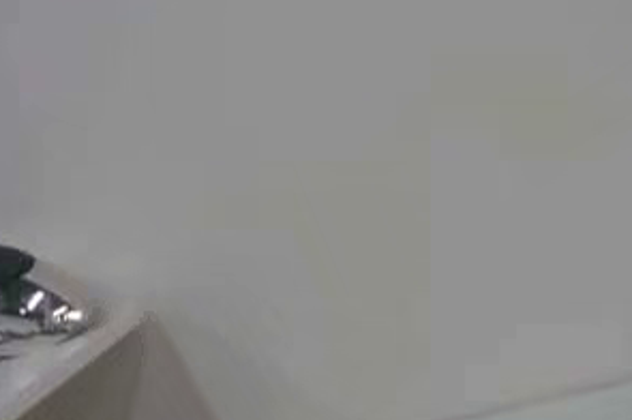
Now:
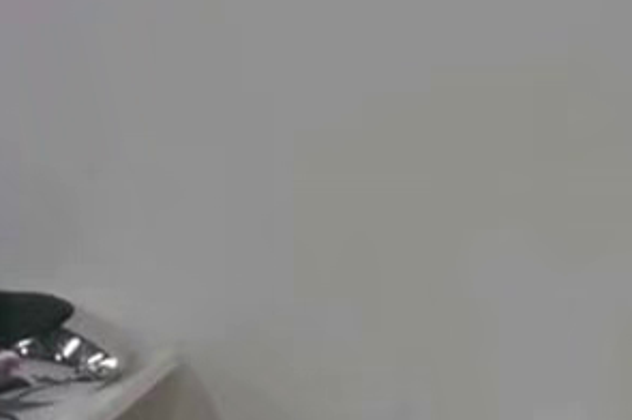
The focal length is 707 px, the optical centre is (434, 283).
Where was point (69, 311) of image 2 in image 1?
[30, 263]
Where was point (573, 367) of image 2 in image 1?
[545, 310]
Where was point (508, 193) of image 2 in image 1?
[478, 135]
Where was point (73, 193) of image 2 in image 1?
[29, 142]
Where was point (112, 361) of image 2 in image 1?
[77, 313]
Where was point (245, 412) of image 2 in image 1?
[216, 363]
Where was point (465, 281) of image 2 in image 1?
[436, 225]
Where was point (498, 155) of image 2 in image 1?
[466, 95]
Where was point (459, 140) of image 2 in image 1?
[427, 80]
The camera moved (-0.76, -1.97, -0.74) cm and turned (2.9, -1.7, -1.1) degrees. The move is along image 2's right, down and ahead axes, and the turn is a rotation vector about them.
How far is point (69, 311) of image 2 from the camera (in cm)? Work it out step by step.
Match in image 1: (30, 263)
Lens distortion: small
With the camera's turn undone = (30, 263) rotated by (-2.9, 1.7, 1.1) degrees = (58, 291)
Parallax in y = 291 - 311 = -20 px
Pixels from centre = 291 - 283 = 8 px
Depth = (focal length * move down - pixels from centre * move ahead) / parallax = (707 * (-1.97) - 8 * (-0.74)) / (-20) = (-1392.79 - (-5.92)) / (-20) = -1386.87 / (-20) = 69.3 cm
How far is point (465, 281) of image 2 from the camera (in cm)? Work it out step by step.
Match in image 1: (436, 225)
Lens distortion: small
With the camera's turn undone = (436, 225) rotated by (-2.9, 1.7, 1.1) degrees = (458, 261)
Parallax in y = 261 - 281 = -20 px
Pixels from centre = 261 - 283 = -22 px
Depth = (focal length * move down - pixels from centre * move ahead) / parallax = (707 * (-1.97) - (-22) * (-0.74)) / (-20) = (-1392.79 - 16.28) / (-20) = -1409.07 / (-20) = 70.5 cm
